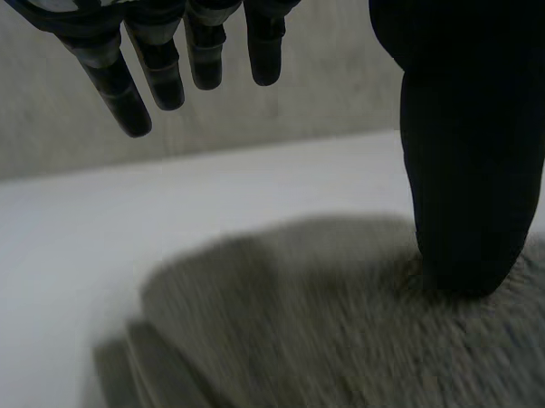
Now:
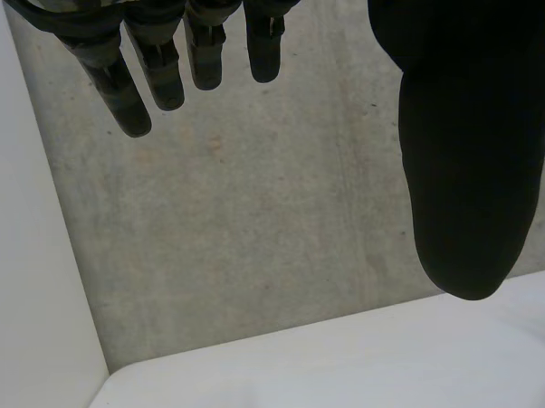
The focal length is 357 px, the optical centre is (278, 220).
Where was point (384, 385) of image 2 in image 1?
[149, 209]
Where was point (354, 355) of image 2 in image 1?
[131, 190]
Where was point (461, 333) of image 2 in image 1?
[257, 170]
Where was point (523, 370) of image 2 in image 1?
[301, 190]
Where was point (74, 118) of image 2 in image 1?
out of view
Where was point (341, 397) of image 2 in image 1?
[91, 222]
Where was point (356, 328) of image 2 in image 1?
[147, 171]
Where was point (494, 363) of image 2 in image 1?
[277, 187]
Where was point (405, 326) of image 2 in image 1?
[203, 168]
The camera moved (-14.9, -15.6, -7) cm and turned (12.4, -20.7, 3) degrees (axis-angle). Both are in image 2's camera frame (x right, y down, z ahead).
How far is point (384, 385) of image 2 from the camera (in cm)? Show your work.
Match in image 1: (149, 209)
Lens distortion: small
Corrected for the turn = (149, 209) rotated by (-12.4, 20.7, -3) degrees = (284, 289)
Parallax in x = 284 − 384 = -100 px
Pixels from centre = 284 − 278 = 6 px
Depth = (focal length × move right − pixels from centre × move ahead) / parallax = (357 × (-14.9) − 6 × (-7)) / (-100) = (-5319.3 − (-42)) / (-100) = -5277.3 / (-100) = 52.8 cm
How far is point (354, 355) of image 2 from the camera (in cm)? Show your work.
Match in image 1: (131, 190)
Lens distortion: small
Corrected for the turn = (131, 190) rotated by (-12.4, 20.7, -3) degrees = (268, 272)
Parallax in x = 268 − 354 = -86 px
Pixels from centre = 268 − 278 = -10 px
Depth = (focal length × move right − pixels from centre × move ahead) / parallax = (357 × (-14.9) − (-10) × (-7)) / (-86) = (-5319.3 − 70) / (-86) = -5389.3 / (-86) = 62.7 cm
